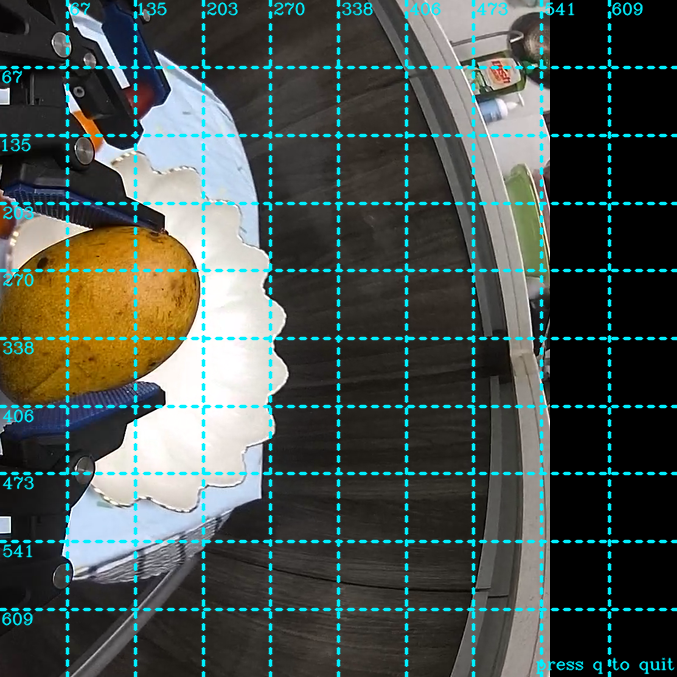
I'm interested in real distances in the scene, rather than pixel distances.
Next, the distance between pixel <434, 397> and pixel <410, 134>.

38.0 centimeters

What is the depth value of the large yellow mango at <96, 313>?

8.8 centimeters

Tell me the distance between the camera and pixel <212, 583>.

34.7 centimeters

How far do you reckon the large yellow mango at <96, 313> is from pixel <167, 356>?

2.8 centimeters

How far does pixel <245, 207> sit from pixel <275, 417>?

35.9 centimeters

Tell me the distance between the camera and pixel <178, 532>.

31.2 centimeters

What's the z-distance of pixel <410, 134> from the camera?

43.4 centimeters

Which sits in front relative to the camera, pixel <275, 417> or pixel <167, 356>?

Pixel <167, 356>

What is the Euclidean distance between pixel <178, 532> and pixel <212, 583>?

9.8 centimeters

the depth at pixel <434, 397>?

52.4 centimeters

